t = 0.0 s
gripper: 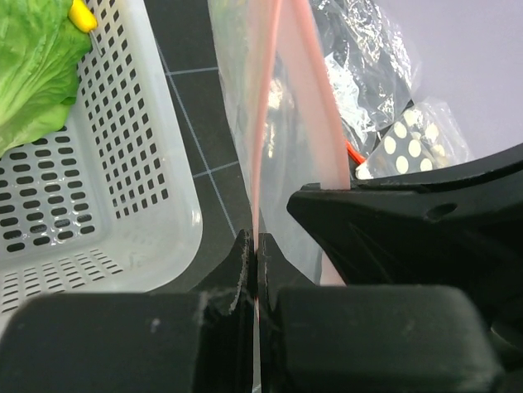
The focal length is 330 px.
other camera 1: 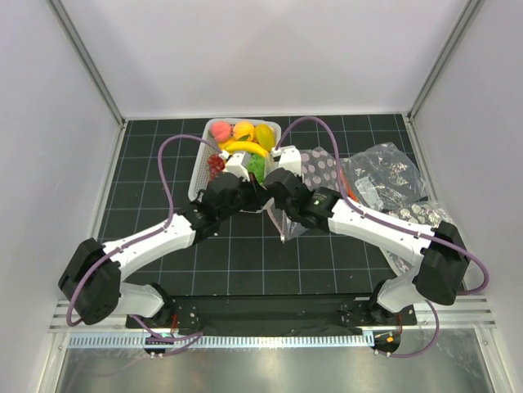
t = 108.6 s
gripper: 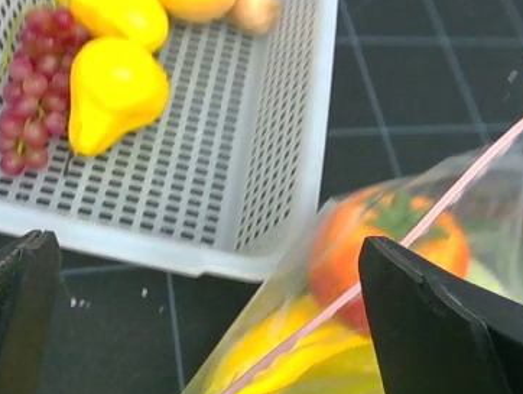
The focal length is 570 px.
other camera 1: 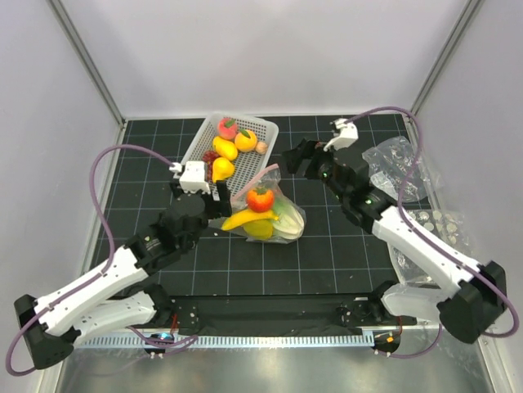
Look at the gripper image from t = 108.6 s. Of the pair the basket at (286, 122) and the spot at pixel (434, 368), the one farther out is the basket at (286, 122).
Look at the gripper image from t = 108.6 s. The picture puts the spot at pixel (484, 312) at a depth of 3.6 in.
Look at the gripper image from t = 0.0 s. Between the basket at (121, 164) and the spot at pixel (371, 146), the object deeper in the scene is the spot at pixel (371, 146).
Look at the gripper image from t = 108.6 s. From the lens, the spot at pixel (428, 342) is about 4.1 in away.
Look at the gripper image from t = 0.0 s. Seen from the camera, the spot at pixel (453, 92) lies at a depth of 23.5 in.
